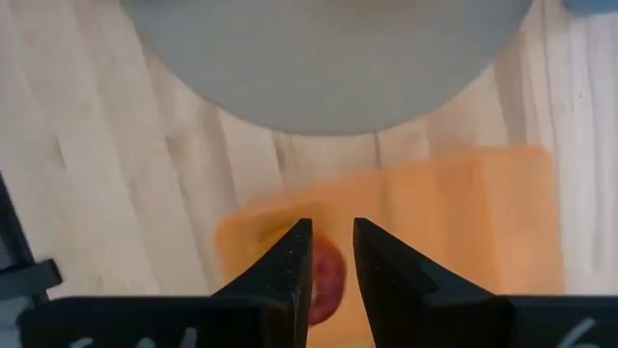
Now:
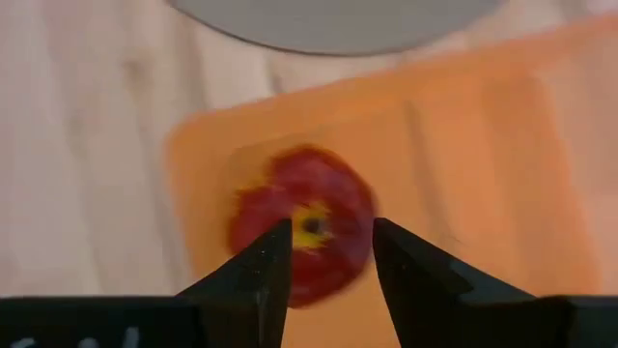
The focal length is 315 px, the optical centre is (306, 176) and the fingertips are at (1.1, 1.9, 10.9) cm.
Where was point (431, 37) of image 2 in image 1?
[395, 121]
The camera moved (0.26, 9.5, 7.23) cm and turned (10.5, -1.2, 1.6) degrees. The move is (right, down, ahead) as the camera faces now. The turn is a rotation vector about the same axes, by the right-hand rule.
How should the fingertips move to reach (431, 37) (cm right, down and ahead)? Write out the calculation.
In image 1: (395, 121)
Lens distortion: small
Without the rotation = (395, 121) rotated by (-10.5, 1.2, -1.6) degrees = (400, 177)
Parallax in y = 177 - 37 = 140 px
Pixels from centre = 177 - 176 = 1 px
Depth = (focal length × move down - pixels from centre × move ahead) / parallax = (315 × 9.5 - 1 × 7.23) / 140 = (2992.5 - 7.23) / 140 = 2985.27 / 140 = 21.3 cm
Right of the camera = (x - centre x) × depth / focal length = (431 - 306) × 21.3 / 315 = 8.5 cm
Down from the camera = (y - centre y) × depth / focal length = (37 - 176) × 21.3 / 315 = -9.4 cm
From the fingertips = (right, down, depth) - fingertips = (8.5, -9.4, 21.3) - (1.1, 1.9, 10.9) = (7.4, -11.3, 10.4) cm
Between the fingers? no
